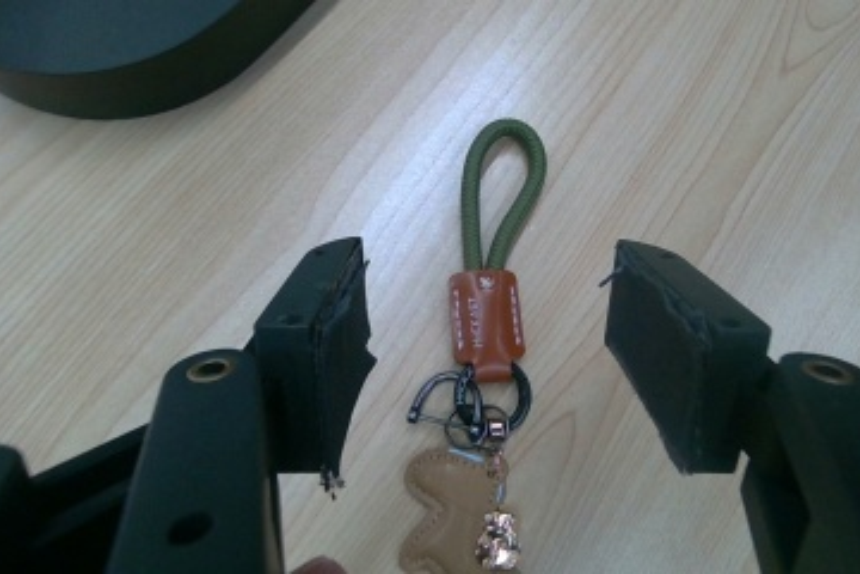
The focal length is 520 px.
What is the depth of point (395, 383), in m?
0.190
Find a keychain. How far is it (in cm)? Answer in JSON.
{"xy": [464, 541], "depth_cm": 17.3}
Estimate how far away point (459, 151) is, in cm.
21.2
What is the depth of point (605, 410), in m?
0.191
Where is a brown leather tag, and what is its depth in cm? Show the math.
Position in the image: (488, 347)
Opposite edges: (484, 270), (490, 380)
Apparent span = √((490 − 484)² + (380 − 270)²) = 110 px
Physical span ≈ 3.9 cm
Distance = focal length × physical span / apparent span = 520 × 3.9 / 110 = 18.4 cm
